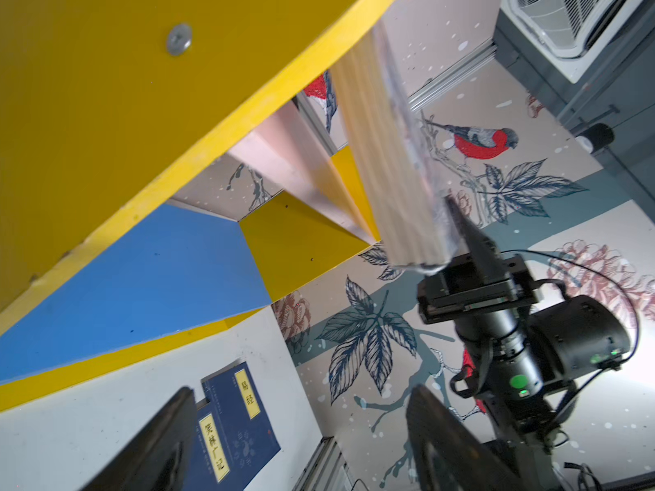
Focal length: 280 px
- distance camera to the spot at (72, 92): 10.3 cm
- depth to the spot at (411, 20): 63.6 cm
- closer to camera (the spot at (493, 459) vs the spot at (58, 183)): the spot at (493, 459)
